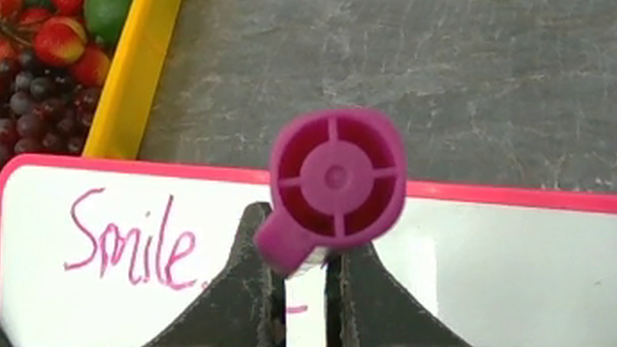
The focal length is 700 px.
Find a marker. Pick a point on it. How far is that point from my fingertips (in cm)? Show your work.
Where the fingertips would meet: pixel (307, 224), depth ≈ 14.9 cm
Marker: pixel (333, 183), depth ≈ 8.6 cm
Ahead = object depth − fingertip depth = 8.6 − 14.9 = -6.3 cm
Right of the fingertips ≈ 0.4 cm
Down from the fingertips ≈ -1.3 cm
Straight-line distance = √(ahead² + right² + down²) = √((-6.3)² + 0.4² + (-1.3)²) = 6.4 cm
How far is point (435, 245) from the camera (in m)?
0.241
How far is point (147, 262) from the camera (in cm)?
30.8
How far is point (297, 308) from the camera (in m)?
0.269
